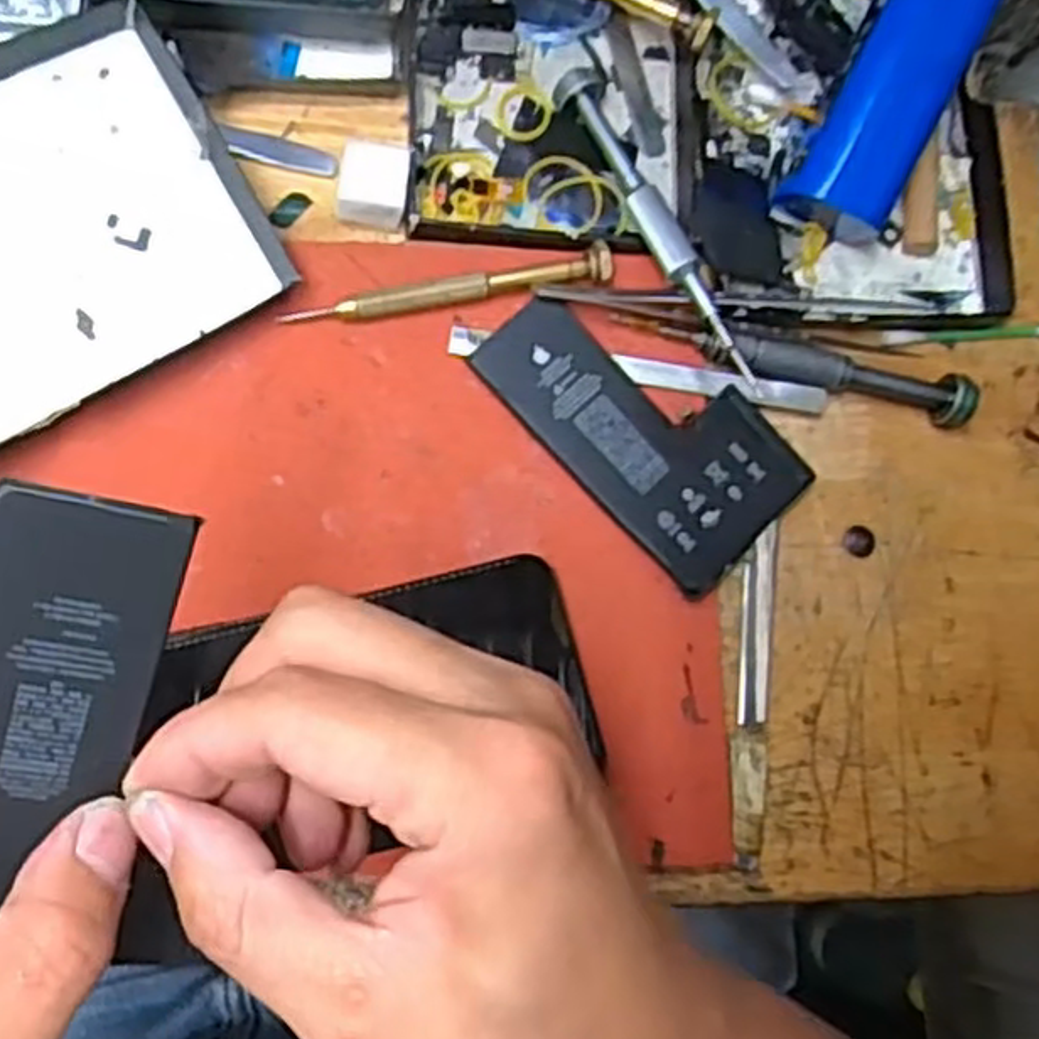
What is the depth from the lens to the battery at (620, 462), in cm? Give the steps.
Edges: (527, 304), (756, 540)
True size across the line of sight ~ 10.8 cm
Size in pixels = sqrt((756 - 527)**2 + (540 - 304)**2) = 329 px
Focal length ~ 1100 px
Distance from the camera = focal length * true size / size in pixels = 1100 * 10.8 / 329 = 36.1 cm
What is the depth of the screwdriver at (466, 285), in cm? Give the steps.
Edges: (279, 316), (612, 261)
True size across the line of sight ~ 11.0 cm
Size in pixels = sqrt((612 - 279)**2 + (316 - 261)**2) = 338 px
Distance from the camera = focal length * true size / size in pixels = 1100 * 11.0 / 338 = 35.8 cm
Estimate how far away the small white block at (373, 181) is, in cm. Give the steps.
Edges: (381, 143), (381, 233)
True size across the line of sight ~ 3.0 cm
Size in pixels = 233 - 143 = 90 px
Distance from the camera = focal length * true size / size in pixels = 1100 * 3.0 / 90 = 36.7 cm
